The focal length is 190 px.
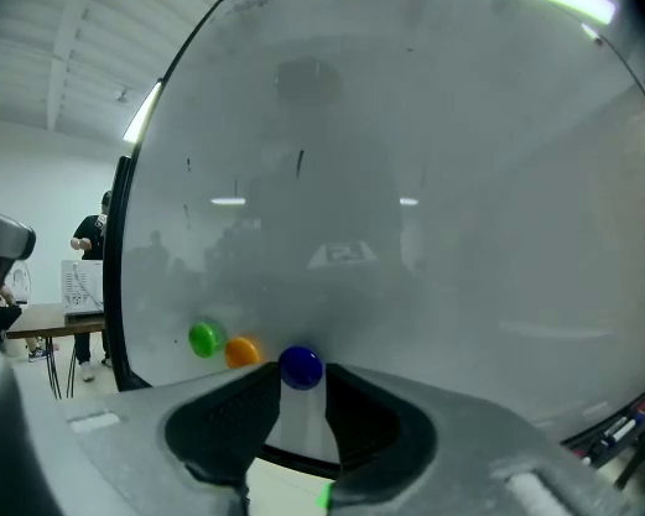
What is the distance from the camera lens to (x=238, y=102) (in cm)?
13.9

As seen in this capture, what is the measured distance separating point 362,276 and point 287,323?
0.055 metres

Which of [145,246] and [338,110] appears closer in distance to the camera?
[338,110]

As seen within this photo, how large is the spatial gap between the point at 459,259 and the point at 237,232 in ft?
0.471

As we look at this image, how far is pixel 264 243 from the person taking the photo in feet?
0.395

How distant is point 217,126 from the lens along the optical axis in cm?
14.2

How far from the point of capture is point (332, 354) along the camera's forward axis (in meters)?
0.105

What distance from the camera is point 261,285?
0.118 meters

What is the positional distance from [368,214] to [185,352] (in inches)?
7.36

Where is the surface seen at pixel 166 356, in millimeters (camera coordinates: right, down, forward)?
(-156, 99, 136)

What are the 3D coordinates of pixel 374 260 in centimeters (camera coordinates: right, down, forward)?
(3.0, 0.1, 10.5)

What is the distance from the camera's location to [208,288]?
0.128 metres

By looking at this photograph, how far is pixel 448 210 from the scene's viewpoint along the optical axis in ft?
0.324

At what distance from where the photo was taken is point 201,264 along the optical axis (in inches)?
5.18

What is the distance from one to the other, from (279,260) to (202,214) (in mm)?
83

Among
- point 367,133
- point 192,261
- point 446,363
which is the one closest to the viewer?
point 446,363

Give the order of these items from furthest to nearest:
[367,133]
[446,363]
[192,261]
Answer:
1. [192,261]
2. [367,133]
3. [446,363]

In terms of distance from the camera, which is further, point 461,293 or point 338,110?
point 338,110

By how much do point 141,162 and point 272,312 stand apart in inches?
10.75

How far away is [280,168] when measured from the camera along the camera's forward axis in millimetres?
123

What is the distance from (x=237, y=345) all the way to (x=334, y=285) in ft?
0.263

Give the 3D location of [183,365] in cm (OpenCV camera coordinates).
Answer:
(-12.8, 10.0, 13.0)

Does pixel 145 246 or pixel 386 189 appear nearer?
pixel 386 189
